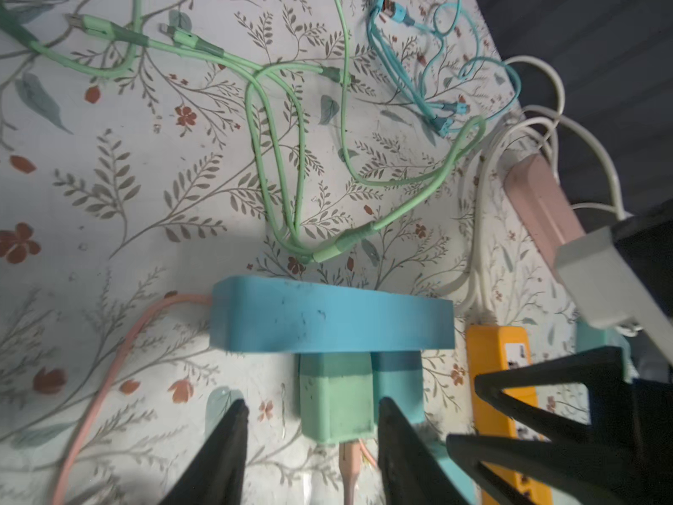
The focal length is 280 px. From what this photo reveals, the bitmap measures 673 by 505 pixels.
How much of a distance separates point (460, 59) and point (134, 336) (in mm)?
465

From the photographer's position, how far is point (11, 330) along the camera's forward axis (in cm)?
11.0

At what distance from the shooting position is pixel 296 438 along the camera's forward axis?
0.17 metres

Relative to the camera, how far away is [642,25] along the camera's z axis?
40.7 cm

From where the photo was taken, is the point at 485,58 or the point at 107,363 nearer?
the point at 107,363

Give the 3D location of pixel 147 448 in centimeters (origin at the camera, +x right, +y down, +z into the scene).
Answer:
(-9.3, 8.9, 13.0)

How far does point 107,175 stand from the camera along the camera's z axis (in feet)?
0.46

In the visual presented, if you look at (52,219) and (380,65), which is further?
(380,65)

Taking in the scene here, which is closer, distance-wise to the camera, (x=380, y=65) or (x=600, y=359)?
(x=600, y=359)

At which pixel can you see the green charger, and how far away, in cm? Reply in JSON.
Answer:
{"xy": [333, 394], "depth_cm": 15.8}

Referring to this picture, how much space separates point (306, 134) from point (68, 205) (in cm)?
15.8

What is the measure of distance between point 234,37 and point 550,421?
1.046ft

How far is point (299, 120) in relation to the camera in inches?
8.66

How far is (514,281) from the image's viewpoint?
0.35 meters

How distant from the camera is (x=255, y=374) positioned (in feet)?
0.54

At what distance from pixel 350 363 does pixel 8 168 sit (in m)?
0.20

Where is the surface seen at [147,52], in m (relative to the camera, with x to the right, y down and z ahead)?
(-0.118, -0.116, 0.164)

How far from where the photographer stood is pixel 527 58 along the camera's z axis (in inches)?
19.19
